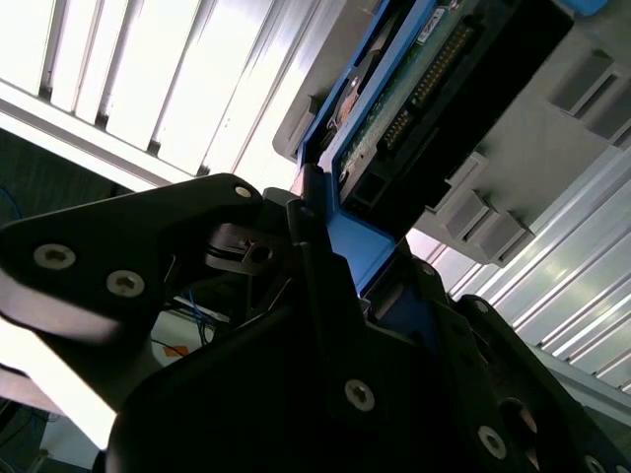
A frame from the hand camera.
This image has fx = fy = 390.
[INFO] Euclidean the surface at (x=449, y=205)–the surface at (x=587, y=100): 10.6 centimetres.
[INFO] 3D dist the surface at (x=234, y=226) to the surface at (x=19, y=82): 26.8 centimetres.
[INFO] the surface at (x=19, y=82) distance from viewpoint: 26.9 centimetres.
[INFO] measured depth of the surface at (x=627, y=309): 35.5 centimetres.
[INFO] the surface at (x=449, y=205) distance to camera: 29.2 centimetres.
